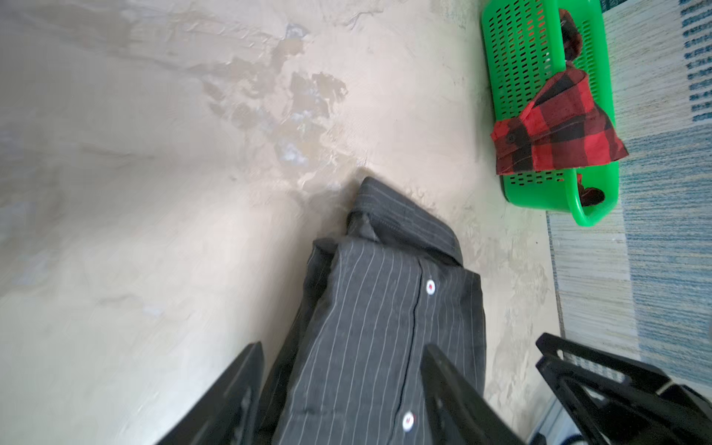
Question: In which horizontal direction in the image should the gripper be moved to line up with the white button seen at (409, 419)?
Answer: right

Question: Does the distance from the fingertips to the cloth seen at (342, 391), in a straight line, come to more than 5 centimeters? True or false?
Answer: true

